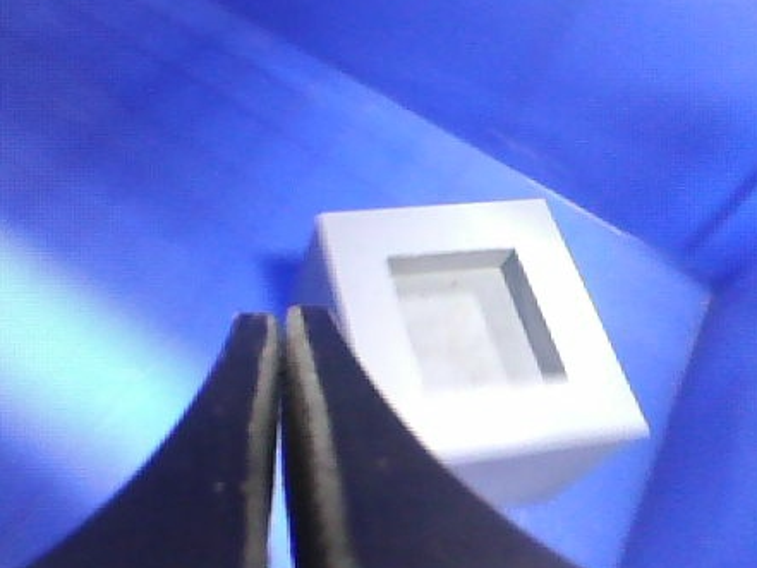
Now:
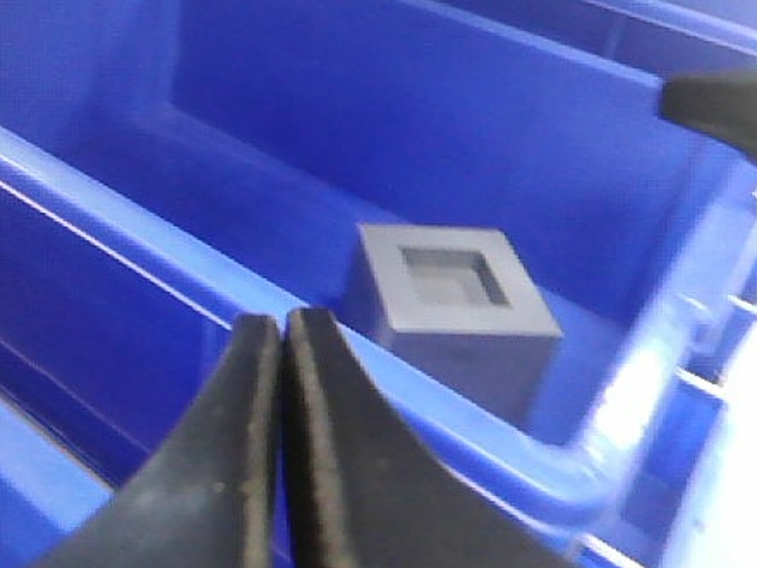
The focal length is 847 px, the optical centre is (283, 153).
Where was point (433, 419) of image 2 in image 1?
out of view
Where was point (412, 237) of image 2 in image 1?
[404, 230]
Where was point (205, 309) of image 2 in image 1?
out of view
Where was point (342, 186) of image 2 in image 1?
[289, 41]
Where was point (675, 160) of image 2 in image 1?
out of view
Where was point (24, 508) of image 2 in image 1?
out of view
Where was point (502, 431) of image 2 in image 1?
out of view
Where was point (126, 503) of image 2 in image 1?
on the gripper
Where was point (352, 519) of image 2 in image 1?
on the gripper
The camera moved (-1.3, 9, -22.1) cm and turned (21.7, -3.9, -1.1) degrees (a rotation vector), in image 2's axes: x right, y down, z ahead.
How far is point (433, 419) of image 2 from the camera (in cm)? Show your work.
Same point in image 1: out of view, so can't triangulate
Depth by eye ≈ 26.1 cm
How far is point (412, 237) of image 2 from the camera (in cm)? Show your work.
Same point in image 1: (404, 230)
Lens distortion: small
Corrected for the turn = (404, 230) rotated by (-21.7, 3.9, 1.1) degrees = (477, 590)
Parallax in y = 590 - 237 = 353 px
Pixels from centre = 590 - 153 = 437 px
Depth = (focal length * move down - pixels from centre * move ahead) / parallax = (847 * 9 - 437 * (-22.1)) / 353 = (7623 - (-9657.7)) / 353 = 17280.7 / 353 = 49.0 cm
